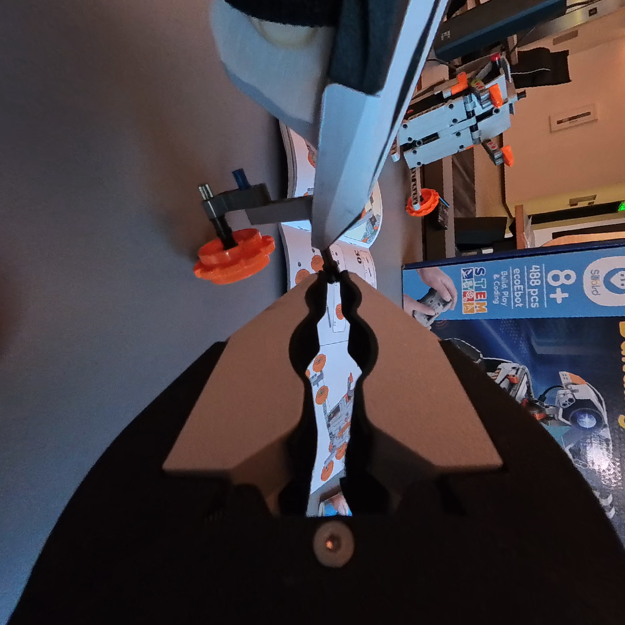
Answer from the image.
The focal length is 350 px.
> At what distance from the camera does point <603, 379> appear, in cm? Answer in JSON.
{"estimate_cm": 27.6}
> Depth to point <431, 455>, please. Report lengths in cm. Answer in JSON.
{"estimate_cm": 6.5}
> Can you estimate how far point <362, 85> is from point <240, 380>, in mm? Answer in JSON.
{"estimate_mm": 79}
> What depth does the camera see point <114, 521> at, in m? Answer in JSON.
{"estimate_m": 0.061}
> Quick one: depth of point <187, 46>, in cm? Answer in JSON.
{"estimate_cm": 17.5}
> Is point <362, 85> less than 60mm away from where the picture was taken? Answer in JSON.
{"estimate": false}
